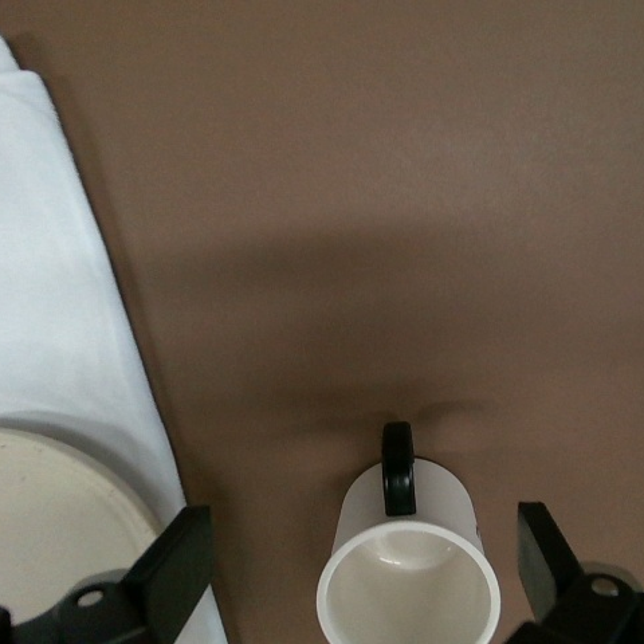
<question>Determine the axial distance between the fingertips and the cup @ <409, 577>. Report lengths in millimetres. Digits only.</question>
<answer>178</answer>
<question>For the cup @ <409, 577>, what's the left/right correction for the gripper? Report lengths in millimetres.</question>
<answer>right by 20</answer>
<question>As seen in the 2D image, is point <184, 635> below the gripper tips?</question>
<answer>yes</answer>
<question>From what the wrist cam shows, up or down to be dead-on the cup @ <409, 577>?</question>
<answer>down</answer>
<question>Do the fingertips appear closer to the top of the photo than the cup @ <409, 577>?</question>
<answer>yes</answer>
